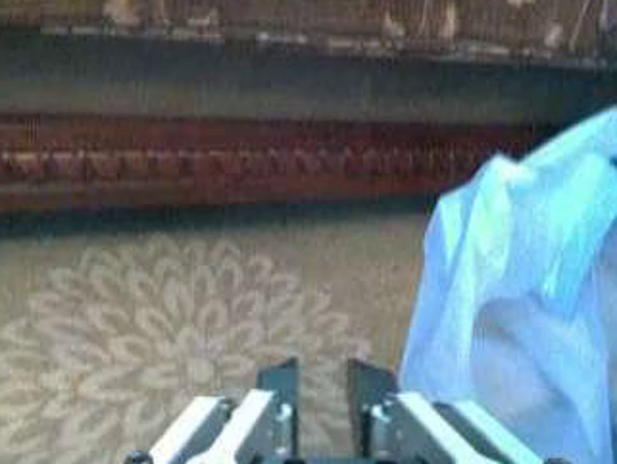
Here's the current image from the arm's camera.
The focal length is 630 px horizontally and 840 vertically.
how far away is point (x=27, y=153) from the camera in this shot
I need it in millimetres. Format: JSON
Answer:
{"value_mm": 689}
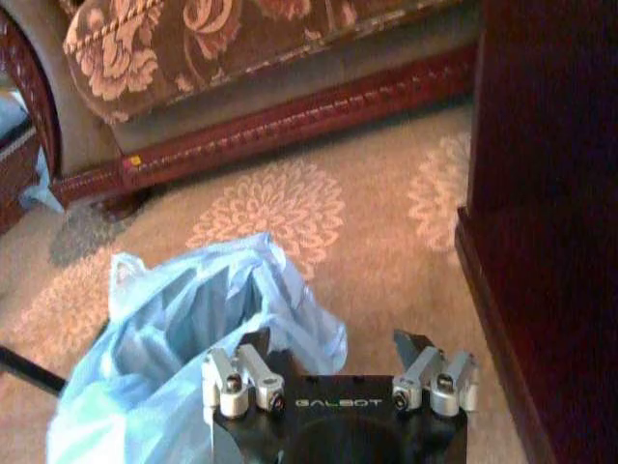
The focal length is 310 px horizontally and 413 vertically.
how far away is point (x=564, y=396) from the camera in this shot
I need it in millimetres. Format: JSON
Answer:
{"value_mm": 371}
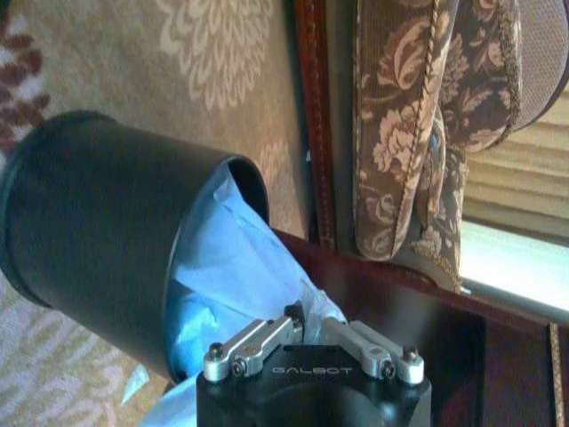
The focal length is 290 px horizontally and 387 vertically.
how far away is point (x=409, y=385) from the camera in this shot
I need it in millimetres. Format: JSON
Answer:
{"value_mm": 124}
